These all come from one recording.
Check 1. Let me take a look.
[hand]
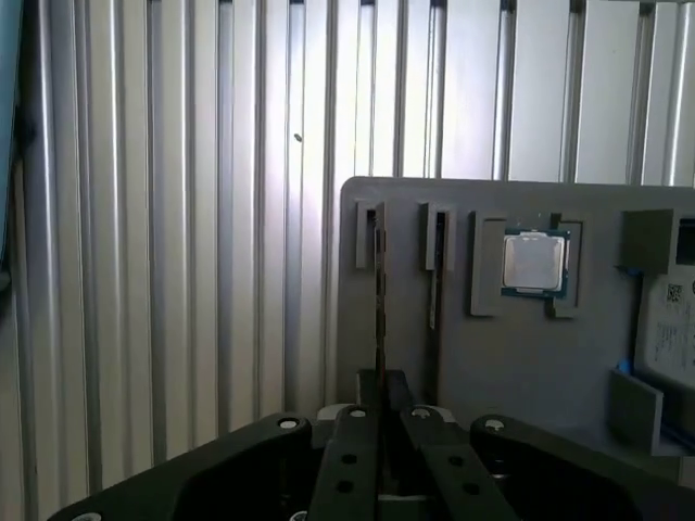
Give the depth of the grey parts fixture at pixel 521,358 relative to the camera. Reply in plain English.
Estimated at 0.249 metres.
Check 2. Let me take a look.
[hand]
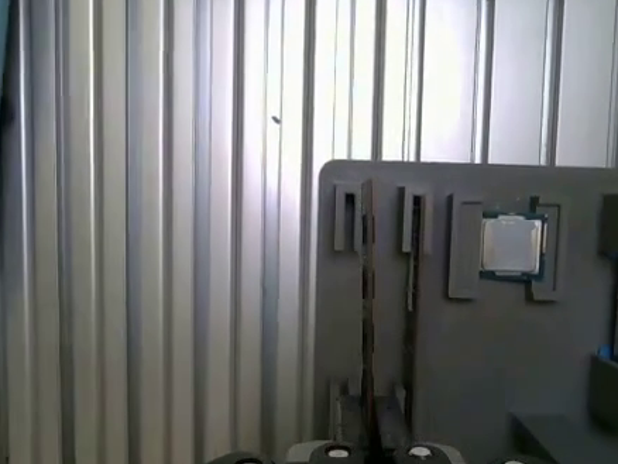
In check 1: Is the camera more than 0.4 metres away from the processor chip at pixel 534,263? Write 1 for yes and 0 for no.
0
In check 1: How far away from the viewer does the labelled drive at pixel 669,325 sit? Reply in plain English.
Looks like 0.220 metres.
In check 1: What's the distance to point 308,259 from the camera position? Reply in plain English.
Somewhere near 0.251 metres.
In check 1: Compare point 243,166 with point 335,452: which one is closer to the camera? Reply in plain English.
Point 335,452 is closer.
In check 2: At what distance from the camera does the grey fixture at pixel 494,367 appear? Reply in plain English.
0.316 metres from the camera.
